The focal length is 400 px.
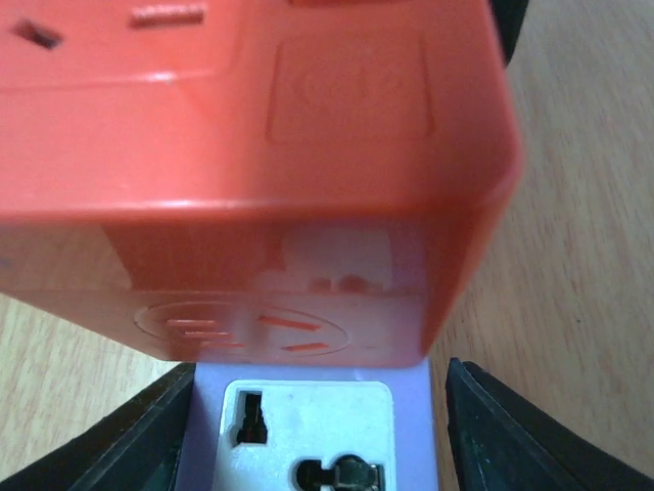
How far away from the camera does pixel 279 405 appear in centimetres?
8.2

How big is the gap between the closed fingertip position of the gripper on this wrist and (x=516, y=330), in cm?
5.9

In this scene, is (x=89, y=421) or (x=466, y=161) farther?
(x=89, y=421)

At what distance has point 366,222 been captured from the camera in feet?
0.101

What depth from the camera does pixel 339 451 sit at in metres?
0.078

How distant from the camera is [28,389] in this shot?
4.86 inches

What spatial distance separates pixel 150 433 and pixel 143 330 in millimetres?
18

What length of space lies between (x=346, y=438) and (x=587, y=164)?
124 mm

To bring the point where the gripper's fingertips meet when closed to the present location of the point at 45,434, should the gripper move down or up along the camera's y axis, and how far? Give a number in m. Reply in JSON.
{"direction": "down", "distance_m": 0.022}

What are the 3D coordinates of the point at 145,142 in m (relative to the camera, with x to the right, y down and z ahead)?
(-0.015, -0.008, 0.033)

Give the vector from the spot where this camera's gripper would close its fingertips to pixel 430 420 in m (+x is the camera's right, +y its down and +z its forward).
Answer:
(0.021, 0.002, -0.016)

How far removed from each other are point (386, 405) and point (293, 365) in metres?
0.020

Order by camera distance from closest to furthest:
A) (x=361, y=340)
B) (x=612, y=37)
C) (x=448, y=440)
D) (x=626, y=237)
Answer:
(x=361, y=340), (x=448, y=440), (x=626, y=237), (x=612, y=37)

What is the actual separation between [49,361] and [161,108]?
0.420ft

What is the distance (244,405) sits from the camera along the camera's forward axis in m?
0.085

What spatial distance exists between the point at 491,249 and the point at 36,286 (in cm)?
11.9

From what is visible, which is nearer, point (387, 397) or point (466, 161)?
point (466, 161)

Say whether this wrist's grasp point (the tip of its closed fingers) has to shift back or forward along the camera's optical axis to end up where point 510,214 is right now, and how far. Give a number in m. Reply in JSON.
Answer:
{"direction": "forward", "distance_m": 0.037}

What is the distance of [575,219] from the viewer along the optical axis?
0.129m

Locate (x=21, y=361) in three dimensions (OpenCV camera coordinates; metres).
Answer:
(-0.097, 0.038, 0.128)

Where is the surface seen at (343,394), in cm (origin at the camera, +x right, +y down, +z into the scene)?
(0.4, 3.1, 8.2)

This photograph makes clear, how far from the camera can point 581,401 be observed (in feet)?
0.344

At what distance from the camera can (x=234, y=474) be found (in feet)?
0.257

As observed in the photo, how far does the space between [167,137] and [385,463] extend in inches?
2.82

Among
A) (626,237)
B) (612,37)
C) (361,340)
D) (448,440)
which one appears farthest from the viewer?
(612,37)

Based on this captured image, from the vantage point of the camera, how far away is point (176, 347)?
7.5 cm

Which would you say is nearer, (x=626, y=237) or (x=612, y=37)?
(x=626, y=237)
